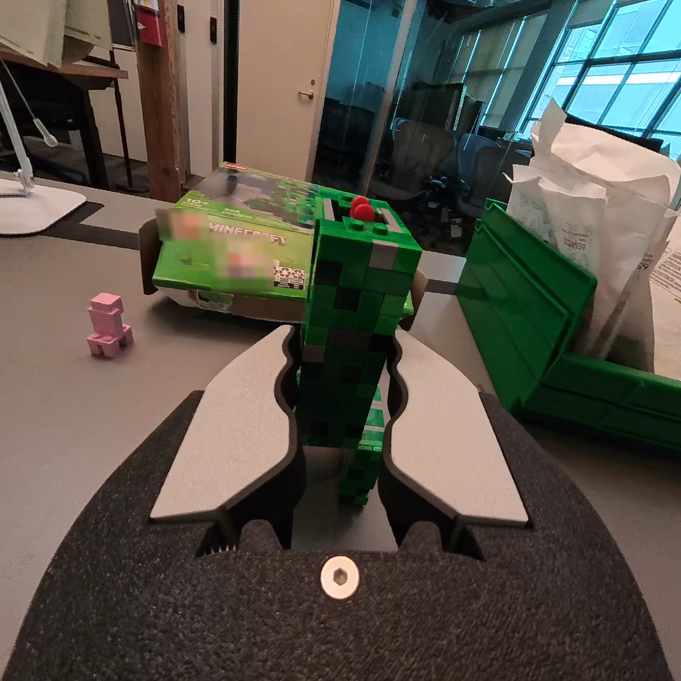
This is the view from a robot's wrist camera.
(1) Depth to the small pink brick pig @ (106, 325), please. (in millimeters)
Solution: 224mm.
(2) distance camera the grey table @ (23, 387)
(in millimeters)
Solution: 196mm.
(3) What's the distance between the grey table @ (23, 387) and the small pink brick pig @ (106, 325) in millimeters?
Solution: 57mm.
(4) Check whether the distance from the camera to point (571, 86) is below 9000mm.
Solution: Yep.
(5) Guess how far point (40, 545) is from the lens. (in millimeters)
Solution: 134mm.
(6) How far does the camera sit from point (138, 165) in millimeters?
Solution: 3191mm.
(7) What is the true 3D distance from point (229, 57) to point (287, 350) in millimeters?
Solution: 1527mm.
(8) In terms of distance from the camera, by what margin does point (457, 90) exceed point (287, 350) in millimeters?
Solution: 4549mm.
